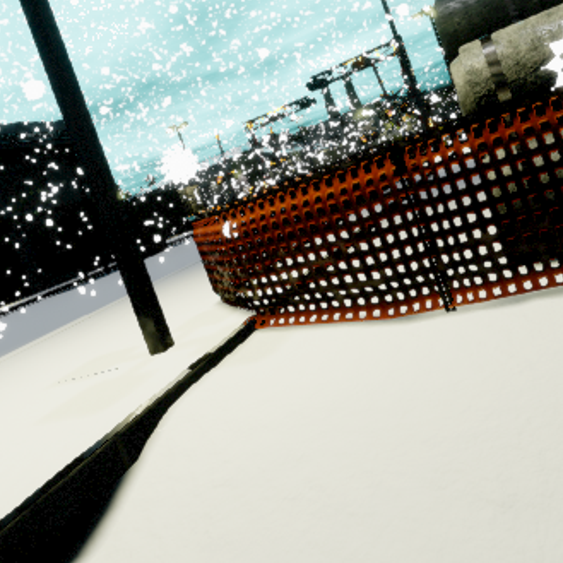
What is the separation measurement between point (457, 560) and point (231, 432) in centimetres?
167

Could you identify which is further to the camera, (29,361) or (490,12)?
(490,12)

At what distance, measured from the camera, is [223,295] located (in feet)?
20.3

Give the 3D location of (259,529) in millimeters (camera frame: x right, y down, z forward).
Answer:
(-107, 1052, 2531)

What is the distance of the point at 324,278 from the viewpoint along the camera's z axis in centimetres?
443

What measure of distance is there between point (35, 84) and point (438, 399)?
2.33m

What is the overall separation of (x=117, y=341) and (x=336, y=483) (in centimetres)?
462

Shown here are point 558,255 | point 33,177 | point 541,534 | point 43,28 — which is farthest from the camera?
point 33,177

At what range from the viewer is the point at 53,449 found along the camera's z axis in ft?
11.6

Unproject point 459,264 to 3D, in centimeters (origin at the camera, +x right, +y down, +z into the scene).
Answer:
(118, -14, 377)

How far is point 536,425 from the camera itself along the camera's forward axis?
2285mm

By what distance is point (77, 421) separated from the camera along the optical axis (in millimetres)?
3892

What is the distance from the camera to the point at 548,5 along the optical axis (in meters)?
9.25

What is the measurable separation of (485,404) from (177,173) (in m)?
1.68

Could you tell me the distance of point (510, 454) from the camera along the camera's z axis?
2187mm

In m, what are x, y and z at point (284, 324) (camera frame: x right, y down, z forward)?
(0.01, 0.35, 4.96)

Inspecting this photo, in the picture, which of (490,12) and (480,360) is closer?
(480,360)

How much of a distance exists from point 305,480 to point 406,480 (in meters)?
0.50

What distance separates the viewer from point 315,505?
95.6 inches

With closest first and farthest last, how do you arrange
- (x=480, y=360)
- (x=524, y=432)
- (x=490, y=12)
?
(x=524, y=432) < (x=480, y=360) < (x=490, y=12)

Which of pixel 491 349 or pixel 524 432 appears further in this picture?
pixel 491 349

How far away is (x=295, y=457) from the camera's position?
110 inches

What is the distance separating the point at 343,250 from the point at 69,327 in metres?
6.91
